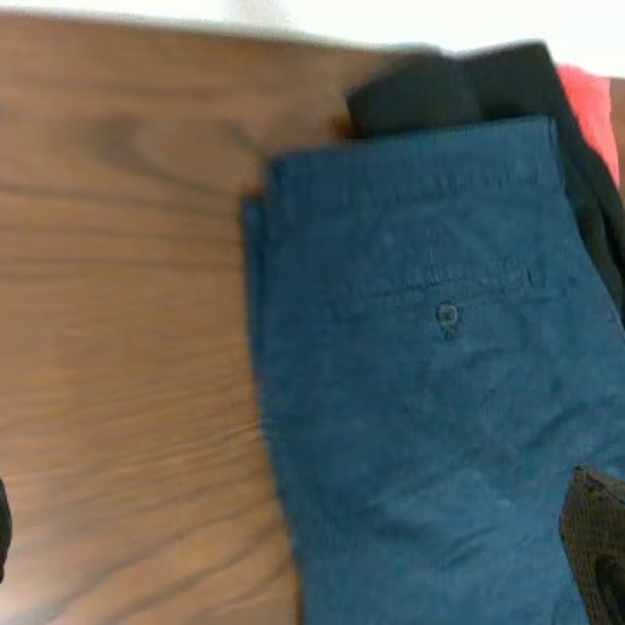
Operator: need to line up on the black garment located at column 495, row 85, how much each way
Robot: Right 14.3 cm, up 5.2 cm.
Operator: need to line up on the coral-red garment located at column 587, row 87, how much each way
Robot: Right 22.6 cm, up 4.9 cm.
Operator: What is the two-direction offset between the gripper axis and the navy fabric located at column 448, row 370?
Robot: Right 10.2 cm, down 10.6 cm.
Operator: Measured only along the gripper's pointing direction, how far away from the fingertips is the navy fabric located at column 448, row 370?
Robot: About 22.7 cm.
